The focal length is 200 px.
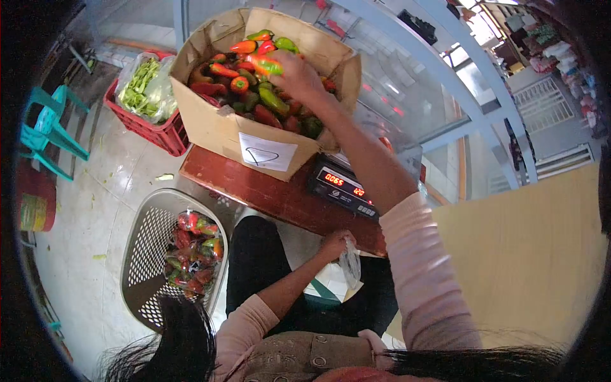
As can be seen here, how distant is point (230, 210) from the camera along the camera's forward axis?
86.0 cm

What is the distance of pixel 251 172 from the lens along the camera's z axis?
0.514 metres

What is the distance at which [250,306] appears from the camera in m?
0.327

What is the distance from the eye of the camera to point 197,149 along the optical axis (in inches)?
18.26

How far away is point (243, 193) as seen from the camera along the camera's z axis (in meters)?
0.496

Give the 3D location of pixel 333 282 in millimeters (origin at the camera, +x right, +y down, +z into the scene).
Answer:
(102, 484, 914)

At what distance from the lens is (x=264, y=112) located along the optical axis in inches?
14.26

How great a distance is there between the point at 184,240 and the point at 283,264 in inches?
20.25

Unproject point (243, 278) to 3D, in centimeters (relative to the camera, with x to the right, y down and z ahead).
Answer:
(-17.6, 22.6, 42.6)

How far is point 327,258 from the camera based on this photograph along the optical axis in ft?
1.497

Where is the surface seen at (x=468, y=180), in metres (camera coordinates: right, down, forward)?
(1.562, -0.068, 1.526)

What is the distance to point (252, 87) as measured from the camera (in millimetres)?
397

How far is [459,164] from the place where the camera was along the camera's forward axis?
1.565 m
